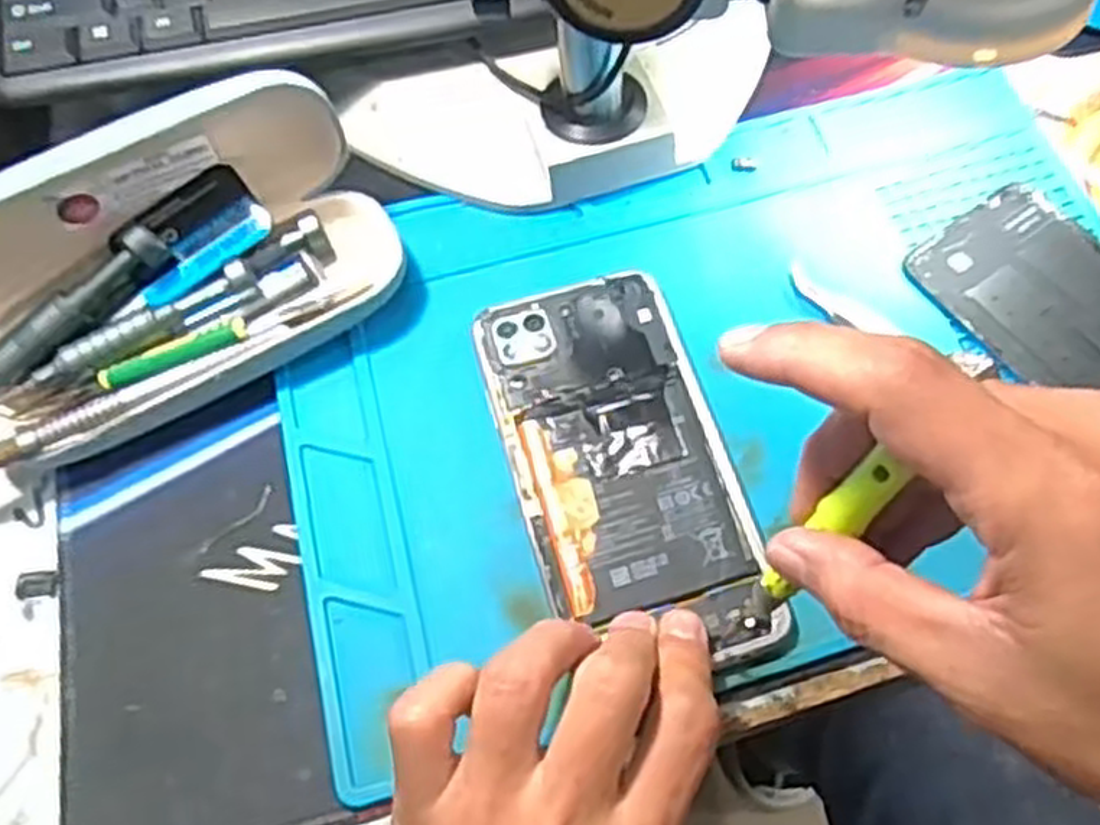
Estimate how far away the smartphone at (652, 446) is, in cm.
36.4
